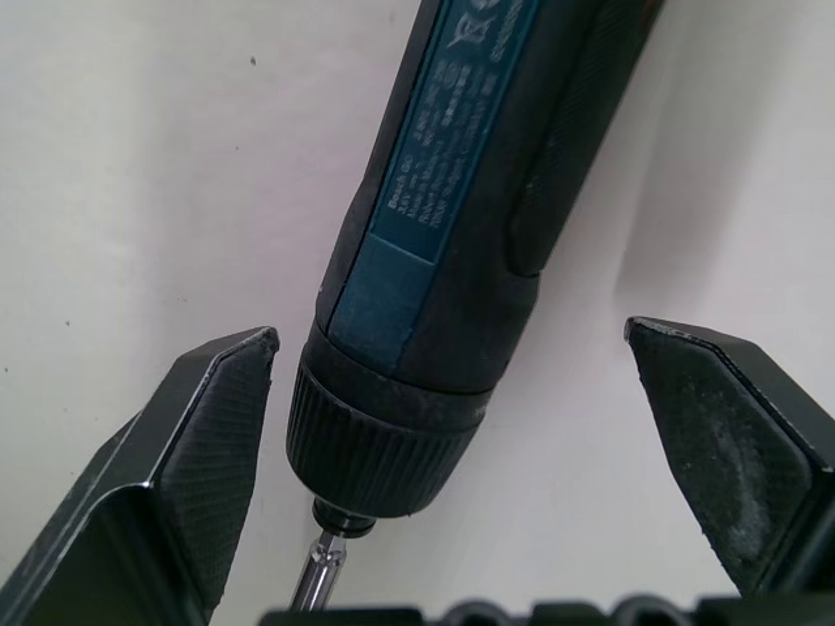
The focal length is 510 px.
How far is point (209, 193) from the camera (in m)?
0.108
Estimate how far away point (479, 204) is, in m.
0.077
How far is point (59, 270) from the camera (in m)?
0.123
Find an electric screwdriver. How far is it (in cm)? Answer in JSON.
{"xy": [509, 90], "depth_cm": 7.2}
